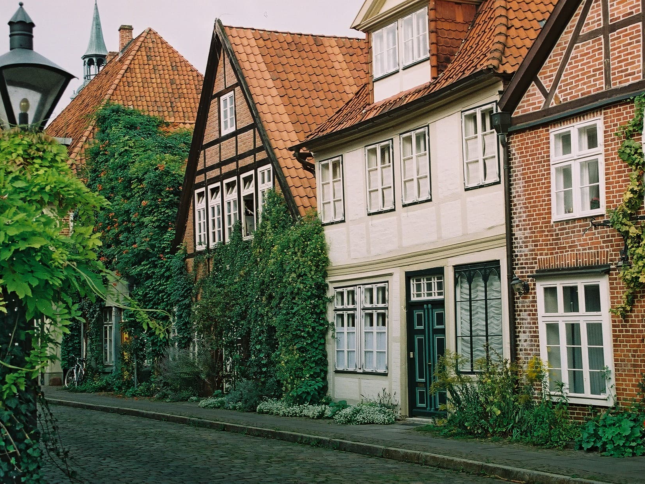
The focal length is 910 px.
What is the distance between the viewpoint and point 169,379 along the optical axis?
25967 mm

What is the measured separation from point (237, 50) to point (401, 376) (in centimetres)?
1124

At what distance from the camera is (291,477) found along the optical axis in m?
11.4

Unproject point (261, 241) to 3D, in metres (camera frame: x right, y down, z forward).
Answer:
(-1.56, -0.01, 23.33)

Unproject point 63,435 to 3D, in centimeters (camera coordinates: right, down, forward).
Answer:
(-491, 366, 1725)

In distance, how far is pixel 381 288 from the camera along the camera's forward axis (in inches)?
782

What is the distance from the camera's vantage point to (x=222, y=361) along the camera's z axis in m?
25.6

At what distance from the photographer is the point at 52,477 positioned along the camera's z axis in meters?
11.6

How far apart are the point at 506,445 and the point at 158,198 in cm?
1864

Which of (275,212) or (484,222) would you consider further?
(275,212)

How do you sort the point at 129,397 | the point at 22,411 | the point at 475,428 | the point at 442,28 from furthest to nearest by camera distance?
the point at 129,397, the point at 442,28, the point at 475,428, the point at 22,411

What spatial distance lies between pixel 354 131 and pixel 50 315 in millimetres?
13956

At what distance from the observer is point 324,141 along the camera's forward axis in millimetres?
21453

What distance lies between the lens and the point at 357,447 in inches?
571

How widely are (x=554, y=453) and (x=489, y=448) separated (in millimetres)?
1063

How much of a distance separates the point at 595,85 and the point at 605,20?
0.98 m

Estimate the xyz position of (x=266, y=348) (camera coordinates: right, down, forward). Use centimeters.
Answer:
(-139, 263, 2248)

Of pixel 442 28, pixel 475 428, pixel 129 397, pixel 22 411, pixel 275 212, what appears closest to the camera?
pixel 22 411

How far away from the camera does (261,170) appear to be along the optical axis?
24.5 metres

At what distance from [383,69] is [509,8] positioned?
3530 mm

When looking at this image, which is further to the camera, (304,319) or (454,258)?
(304,319)

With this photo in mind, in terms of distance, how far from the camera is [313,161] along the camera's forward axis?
900 inches

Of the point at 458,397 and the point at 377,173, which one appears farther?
the point at 377,173
